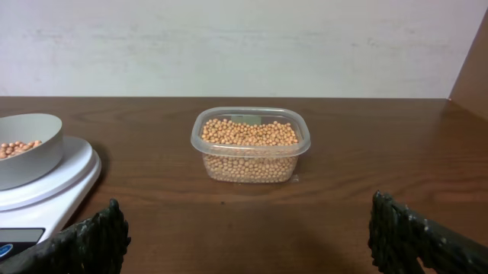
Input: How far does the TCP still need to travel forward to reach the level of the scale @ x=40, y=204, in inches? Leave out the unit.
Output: 6.0
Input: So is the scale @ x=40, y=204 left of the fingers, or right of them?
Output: left
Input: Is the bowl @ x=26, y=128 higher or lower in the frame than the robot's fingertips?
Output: higher
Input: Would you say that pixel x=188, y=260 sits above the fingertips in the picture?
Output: no
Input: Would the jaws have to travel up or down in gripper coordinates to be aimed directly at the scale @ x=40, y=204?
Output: down
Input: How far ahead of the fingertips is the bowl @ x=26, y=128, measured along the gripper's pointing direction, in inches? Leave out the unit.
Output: 9.6
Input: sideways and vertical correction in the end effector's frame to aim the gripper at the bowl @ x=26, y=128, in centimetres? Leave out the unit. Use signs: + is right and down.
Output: [-30.4, 6.2]
